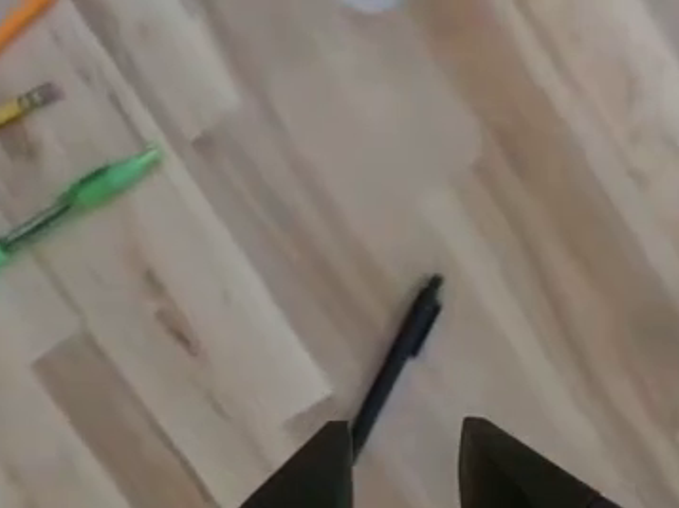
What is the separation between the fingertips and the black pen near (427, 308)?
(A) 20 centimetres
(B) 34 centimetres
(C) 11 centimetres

A

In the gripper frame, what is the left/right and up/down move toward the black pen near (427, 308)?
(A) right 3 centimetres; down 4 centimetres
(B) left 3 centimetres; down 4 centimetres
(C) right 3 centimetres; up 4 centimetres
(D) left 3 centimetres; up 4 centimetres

A

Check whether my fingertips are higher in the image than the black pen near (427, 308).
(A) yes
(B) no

B

